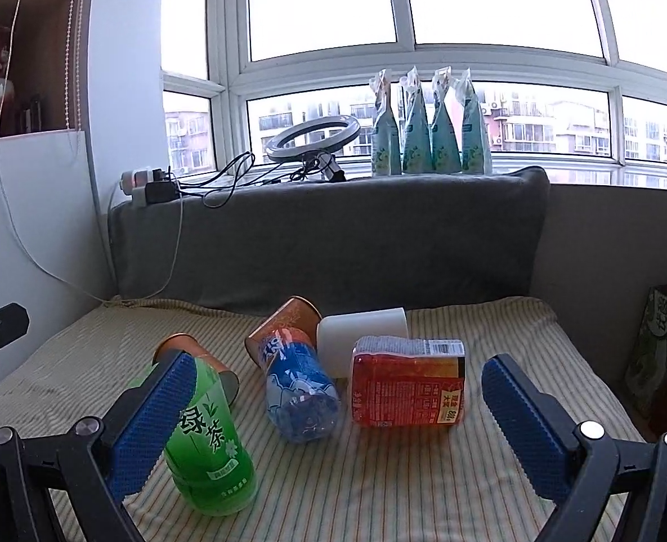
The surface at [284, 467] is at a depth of 10.1 inches.
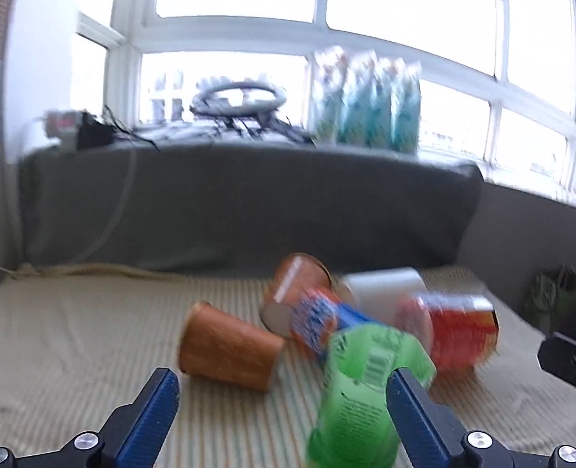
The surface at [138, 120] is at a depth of 45.3 inches.
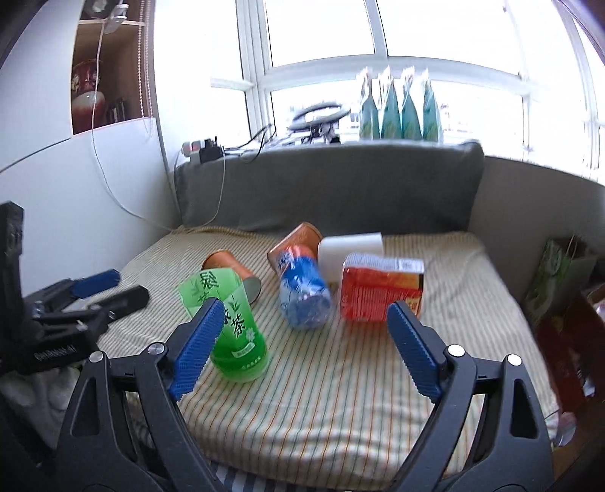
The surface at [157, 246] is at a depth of 22.5 inches.
